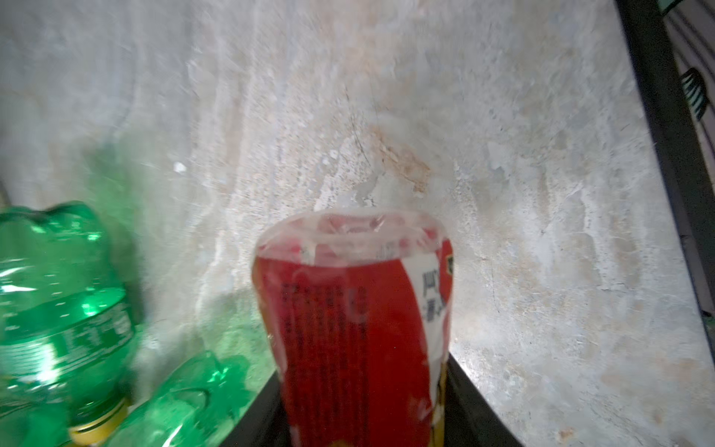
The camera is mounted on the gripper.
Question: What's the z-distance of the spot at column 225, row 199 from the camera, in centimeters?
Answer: 19.1

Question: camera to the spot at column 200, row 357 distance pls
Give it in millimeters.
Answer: 163

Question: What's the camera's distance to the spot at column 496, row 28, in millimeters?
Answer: 163

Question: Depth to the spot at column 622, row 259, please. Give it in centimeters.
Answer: 16.0

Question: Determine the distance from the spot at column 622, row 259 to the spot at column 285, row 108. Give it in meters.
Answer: 0.244

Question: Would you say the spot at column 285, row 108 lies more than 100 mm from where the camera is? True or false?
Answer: True.

